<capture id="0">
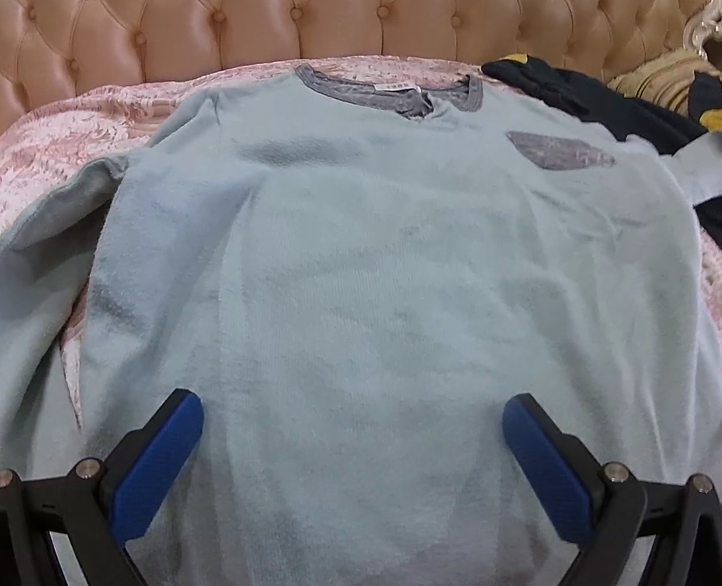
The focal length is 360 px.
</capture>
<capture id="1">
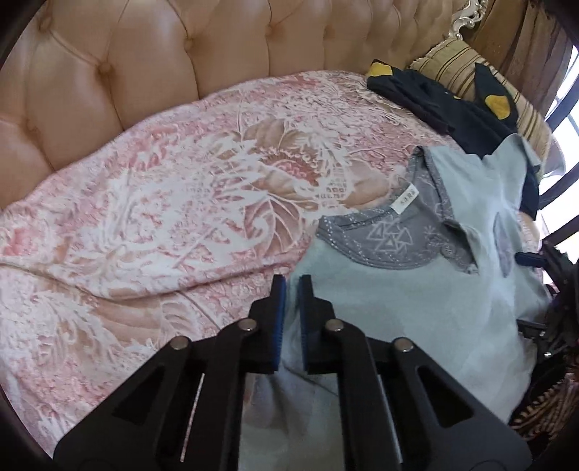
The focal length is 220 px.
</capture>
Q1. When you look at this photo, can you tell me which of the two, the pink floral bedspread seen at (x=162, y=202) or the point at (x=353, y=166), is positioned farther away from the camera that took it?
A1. The point at (x=353, y=166).

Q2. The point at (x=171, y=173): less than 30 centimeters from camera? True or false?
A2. True.

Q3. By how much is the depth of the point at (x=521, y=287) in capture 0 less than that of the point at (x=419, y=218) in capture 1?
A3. 3.0 centimeters.

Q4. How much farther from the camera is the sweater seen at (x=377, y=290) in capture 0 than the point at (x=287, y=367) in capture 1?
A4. 3.1 centimeters.

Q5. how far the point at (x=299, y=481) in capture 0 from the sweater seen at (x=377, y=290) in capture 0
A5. Approx. 7.4 centimeters.

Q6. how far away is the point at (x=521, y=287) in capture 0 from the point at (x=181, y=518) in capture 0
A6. Approx. 15.5 centimeters.

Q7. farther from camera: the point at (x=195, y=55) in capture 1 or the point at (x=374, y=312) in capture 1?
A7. The point at (x=195, y=55) in capture 1.

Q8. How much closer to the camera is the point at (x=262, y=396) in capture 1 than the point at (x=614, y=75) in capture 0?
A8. 50.0 centimeters.

